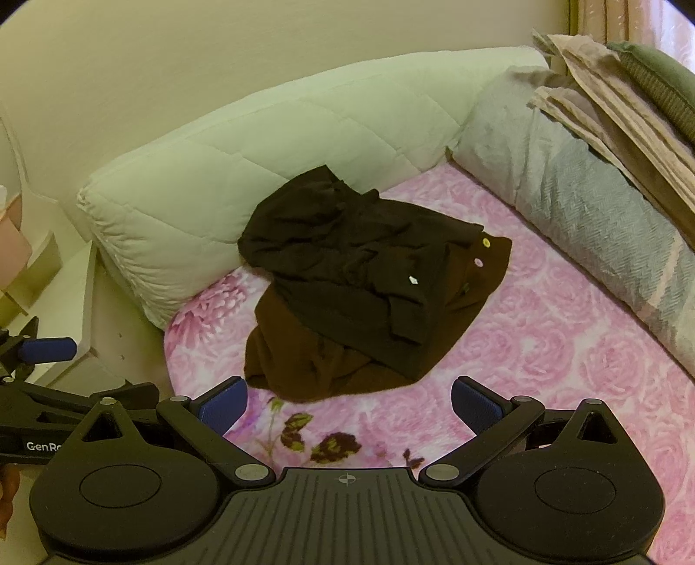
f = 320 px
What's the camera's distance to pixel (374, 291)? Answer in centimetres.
That's 49.0 centimetres.
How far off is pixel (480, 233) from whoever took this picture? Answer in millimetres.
548 millimetres from the camera.
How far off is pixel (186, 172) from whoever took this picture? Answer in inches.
Depth: 20.0 inches.
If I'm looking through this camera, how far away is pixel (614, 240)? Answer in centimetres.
Looks like 40.2 centimetres.
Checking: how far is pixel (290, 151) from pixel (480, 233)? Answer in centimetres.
That's roughly 39.1 centimetres.
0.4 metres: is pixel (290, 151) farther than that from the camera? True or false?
True
